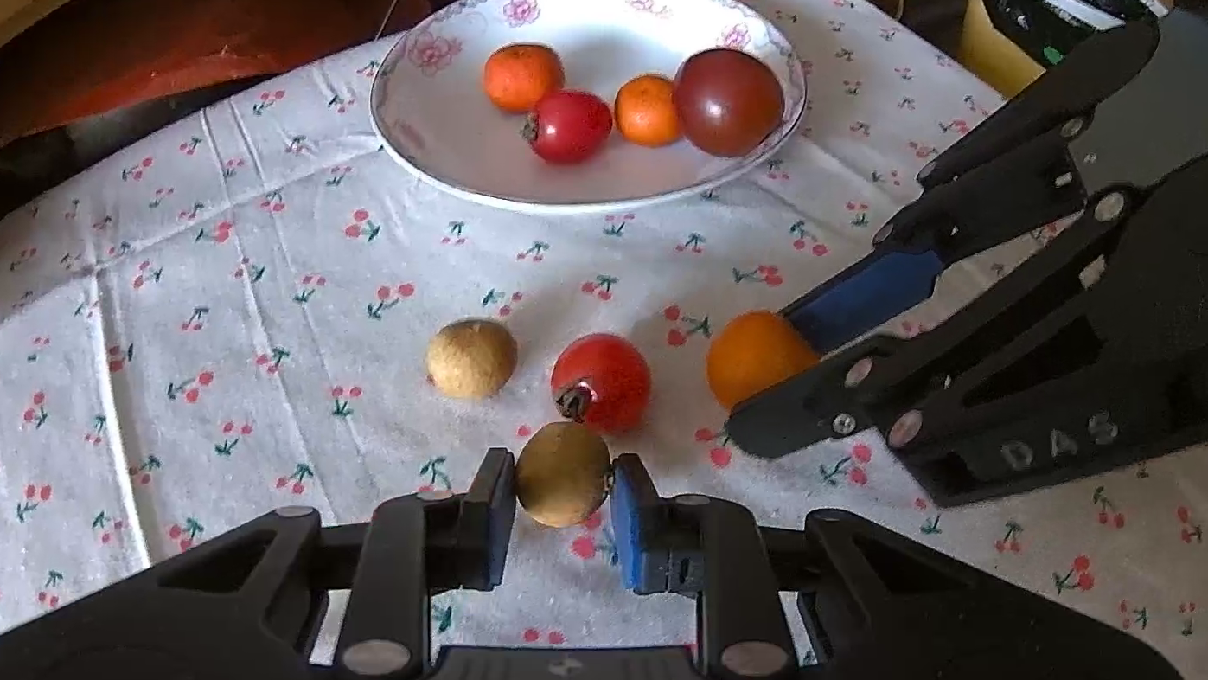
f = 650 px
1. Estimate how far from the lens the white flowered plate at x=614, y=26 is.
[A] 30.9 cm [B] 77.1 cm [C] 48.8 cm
[A] 30.9 cm
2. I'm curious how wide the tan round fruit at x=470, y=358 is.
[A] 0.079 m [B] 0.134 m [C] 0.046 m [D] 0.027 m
[D] 0.027 m
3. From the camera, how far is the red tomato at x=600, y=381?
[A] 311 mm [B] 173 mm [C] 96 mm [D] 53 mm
[B] 173 mm
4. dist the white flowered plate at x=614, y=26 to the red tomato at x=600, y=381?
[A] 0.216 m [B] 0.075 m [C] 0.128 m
[A] 0.216 m
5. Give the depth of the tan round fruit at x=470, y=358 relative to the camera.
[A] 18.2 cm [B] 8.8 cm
[A] 18.2 cm
